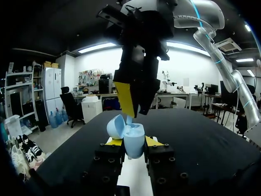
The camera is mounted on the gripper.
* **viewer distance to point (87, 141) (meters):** 0.254
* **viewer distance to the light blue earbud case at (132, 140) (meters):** 0.086
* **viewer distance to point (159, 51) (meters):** 0.099
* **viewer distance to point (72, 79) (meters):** 3.177
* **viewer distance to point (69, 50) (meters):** 2.620
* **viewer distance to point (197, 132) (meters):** 0.253
